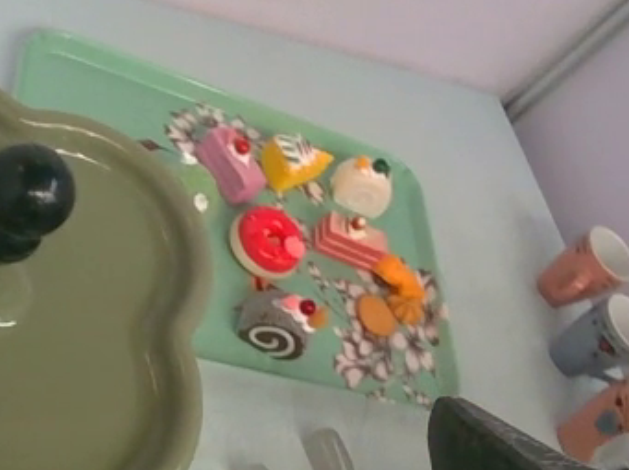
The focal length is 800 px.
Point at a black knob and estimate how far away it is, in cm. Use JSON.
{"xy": [26, 176], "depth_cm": 23.2}
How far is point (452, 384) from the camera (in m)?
0.77
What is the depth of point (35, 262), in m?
0.30
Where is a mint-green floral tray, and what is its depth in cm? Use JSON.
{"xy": [80, 78], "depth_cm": 72.2}
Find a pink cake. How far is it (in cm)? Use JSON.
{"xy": [222, 152], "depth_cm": 72.2}
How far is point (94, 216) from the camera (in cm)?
32.7
